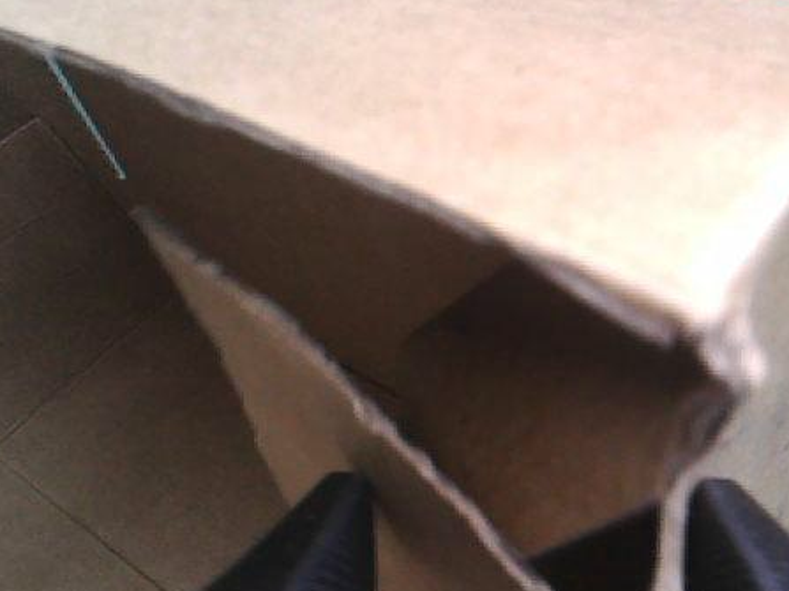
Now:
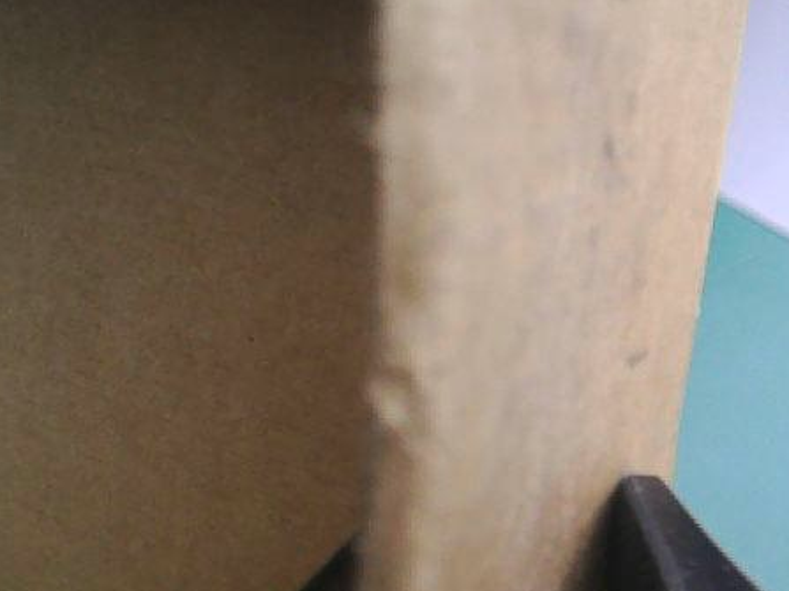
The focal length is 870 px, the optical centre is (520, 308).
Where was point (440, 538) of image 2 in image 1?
moved
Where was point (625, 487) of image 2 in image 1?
on the gripper
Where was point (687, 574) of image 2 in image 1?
on the gripper
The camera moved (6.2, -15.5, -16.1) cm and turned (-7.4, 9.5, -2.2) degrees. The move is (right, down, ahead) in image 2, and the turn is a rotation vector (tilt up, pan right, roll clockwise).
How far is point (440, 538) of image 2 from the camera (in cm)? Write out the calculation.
In image 1: it moved, so can't triangulate
Depth ≈ 7.0 cm
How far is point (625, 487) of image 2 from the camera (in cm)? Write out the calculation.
In image 1: it moves with the camera, so can't triangulate
Depth ≈ 11.5 cm
